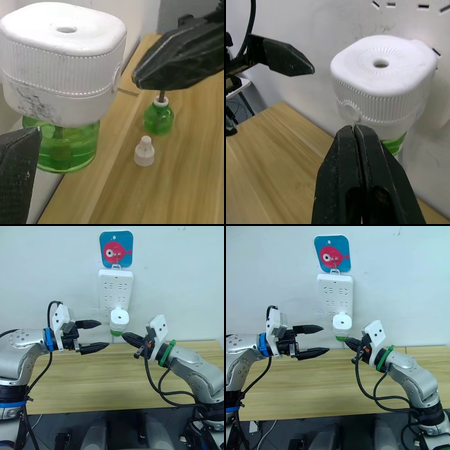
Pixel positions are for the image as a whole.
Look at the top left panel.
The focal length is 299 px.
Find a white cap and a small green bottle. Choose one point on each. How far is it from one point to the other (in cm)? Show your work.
White cap: at (143, 150), depth ≈ 38.1 cm
Small green bottle: at (160, 116), depth ≈ 42.0 cm
Offset in the image plane ≈ 5.0 cm
Depth offset = 42.0 − 38.1 = 3.9 cm
Total distance = √(offset in the image plane² + depth offset²) = √(5.0² + 3.9²) = 6.3 cm
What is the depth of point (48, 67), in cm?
12.2
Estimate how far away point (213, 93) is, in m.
0.510
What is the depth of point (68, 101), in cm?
12.7
